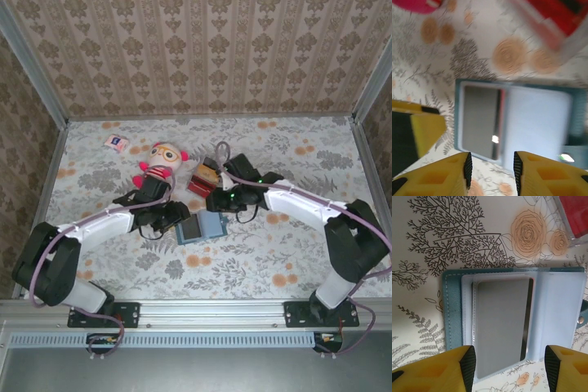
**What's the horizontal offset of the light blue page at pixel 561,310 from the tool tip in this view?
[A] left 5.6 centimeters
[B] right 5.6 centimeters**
B

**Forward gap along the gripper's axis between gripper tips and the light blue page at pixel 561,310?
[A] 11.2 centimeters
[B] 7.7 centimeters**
B

